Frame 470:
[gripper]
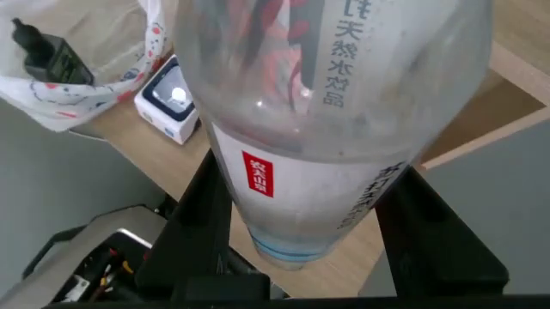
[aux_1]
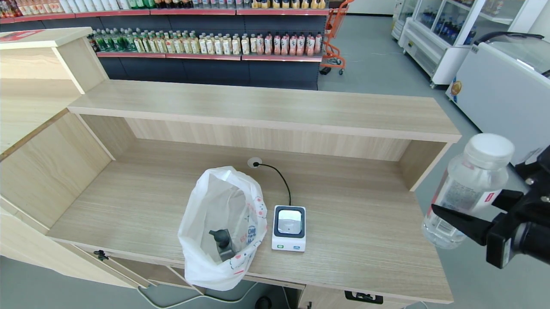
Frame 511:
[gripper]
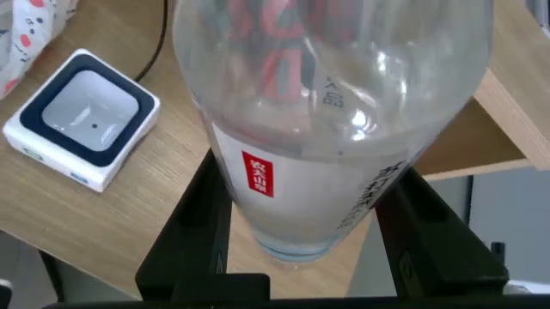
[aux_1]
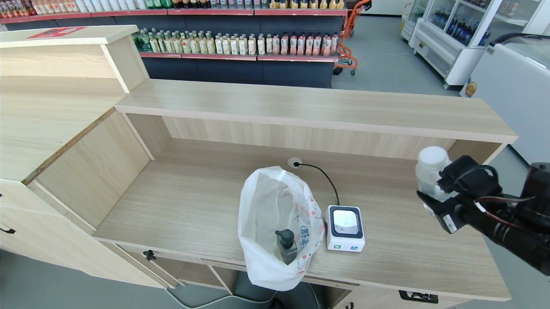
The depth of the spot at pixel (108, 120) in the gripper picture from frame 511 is 0.289 metres.
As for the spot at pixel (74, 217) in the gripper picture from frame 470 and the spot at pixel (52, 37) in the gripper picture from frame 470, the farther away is the spot at pixel (74, 217) in the gripper picture from frame 470.
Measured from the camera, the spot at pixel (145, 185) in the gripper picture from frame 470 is 1.141 metres away.
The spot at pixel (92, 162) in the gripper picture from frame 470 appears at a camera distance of 1.138 metres.
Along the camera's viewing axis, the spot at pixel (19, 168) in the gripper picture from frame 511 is 0.293 metres out.
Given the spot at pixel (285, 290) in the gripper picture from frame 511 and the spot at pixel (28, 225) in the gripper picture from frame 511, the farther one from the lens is the spot at pixel (285, 290) in the gripper picture from frame 511.
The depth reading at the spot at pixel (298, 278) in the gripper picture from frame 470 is 0.433 metres.
